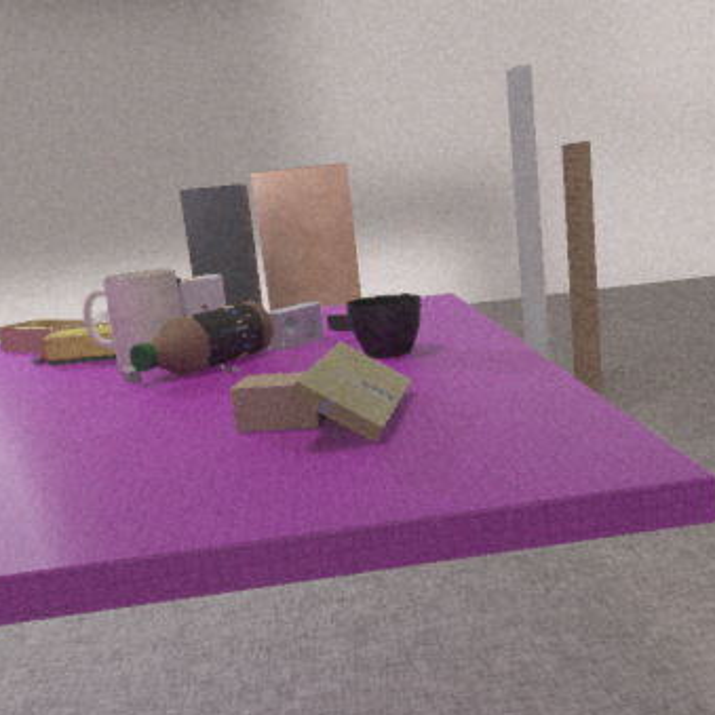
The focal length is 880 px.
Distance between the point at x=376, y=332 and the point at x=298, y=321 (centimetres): 17.7 cm
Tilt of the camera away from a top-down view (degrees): 79 degrees
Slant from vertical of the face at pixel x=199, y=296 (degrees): 0 degrees
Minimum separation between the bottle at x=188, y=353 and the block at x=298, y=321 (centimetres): 1.2 cm
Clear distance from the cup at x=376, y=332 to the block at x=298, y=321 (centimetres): 11.3 cm
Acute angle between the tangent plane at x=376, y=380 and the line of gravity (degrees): 57 degrees
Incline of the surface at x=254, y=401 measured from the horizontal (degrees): 90 degrees
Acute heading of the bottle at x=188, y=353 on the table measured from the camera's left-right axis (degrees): 54 degrees
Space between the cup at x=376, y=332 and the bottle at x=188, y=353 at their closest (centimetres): 11.8 cm
